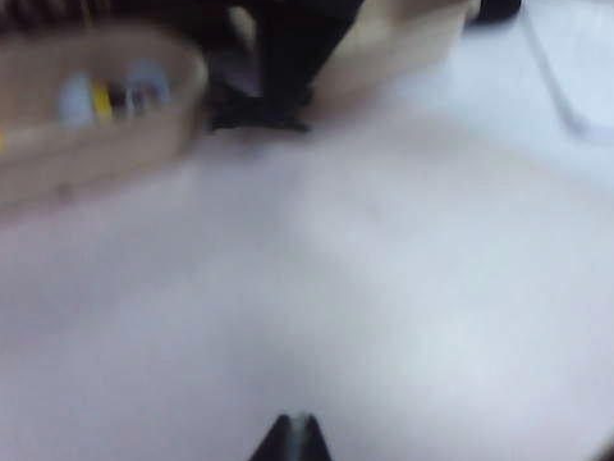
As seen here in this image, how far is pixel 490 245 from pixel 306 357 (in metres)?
0.116

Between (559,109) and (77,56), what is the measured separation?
320 millimetres

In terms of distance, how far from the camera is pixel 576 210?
316 millimetres

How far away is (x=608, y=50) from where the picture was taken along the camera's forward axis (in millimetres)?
466

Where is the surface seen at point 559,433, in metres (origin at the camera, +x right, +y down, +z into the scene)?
(0.097, 0.078, 0.221)

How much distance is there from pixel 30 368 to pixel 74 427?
0.119 feet

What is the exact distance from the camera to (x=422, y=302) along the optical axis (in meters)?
0.268

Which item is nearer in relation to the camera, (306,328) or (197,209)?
(306,328)

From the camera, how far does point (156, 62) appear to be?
0.370 m

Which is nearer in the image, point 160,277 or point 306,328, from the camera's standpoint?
point 306,328

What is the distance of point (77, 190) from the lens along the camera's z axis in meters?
0.326

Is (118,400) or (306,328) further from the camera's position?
(306,328)

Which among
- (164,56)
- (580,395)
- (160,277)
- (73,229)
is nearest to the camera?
(580,395)

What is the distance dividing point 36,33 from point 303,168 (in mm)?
271

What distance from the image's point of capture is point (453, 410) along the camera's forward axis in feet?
0.750

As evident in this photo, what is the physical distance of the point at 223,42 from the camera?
434 millimetres

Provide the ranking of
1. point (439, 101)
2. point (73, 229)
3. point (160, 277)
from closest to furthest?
point (160, 277)
point (73, 229)
point (439, 101)

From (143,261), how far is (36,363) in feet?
0.210

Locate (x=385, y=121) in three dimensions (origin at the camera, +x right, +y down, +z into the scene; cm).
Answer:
(5.3, -7.4, 38.5)

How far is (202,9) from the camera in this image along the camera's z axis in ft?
1.322

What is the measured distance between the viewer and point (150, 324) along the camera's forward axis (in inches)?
10.35

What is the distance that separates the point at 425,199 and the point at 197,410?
167mm

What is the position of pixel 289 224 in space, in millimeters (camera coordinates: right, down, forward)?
(-9, -3, 310)
